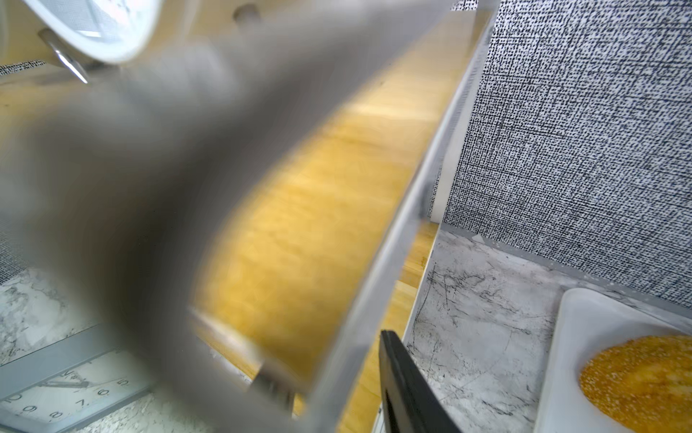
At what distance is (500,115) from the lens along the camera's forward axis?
0.343 meters

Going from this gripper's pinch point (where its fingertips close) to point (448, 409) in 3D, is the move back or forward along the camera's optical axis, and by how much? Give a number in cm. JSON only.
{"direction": "forward", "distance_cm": 18.7}

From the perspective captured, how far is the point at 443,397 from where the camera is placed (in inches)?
11.45

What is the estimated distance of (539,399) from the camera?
278 millimetres

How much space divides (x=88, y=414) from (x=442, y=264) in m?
0.531

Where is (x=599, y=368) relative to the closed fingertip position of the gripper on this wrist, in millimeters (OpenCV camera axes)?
(292, 114, 174)

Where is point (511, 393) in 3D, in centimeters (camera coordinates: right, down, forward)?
(20.6, 20.2, 28.5)

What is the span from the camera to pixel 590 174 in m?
0.323

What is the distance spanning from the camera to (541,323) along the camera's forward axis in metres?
0.332

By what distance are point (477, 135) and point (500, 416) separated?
34.1 cm

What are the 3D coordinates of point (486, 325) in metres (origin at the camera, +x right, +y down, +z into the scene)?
(0.209, 0.151, 0.339)

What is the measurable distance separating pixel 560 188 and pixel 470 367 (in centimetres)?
26.9

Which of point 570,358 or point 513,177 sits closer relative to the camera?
point 570,358

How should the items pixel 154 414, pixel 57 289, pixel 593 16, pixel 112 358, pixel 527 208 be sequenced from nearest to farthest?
pixel 593 16
pixel 112 358
pixel 154 414
pixel 527 208
pixel 57 289

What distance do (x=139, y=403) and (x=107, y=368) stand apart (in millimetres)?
74

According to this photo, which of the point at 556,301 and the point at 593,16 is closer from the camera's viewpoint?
the point at 593,16

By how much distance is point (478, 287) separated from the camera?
14.81 inches

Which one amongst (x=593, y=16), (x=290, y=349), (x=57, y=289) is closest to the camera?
(x=290, y=349)

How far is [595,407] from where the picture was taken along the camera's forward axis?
265 millimetres

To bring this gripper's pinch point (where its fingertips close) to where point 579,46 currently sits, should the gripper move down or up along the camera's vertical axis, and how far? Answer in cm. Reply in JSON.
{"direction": "up", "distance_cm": 21.8}

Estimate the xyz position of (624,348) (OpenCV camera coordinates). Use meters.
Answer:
(0.323, 0.145, 0.272)

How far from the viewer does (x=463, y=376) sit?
30.2cm

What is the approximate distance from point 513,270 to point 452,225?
0.121m

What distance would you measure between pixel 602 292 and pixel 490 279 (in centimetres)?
14.2

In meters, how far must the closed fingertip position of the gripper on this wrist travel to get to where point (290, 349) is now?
0.021

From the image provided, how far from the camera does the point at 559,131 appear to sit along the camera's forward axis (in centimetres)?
31.6
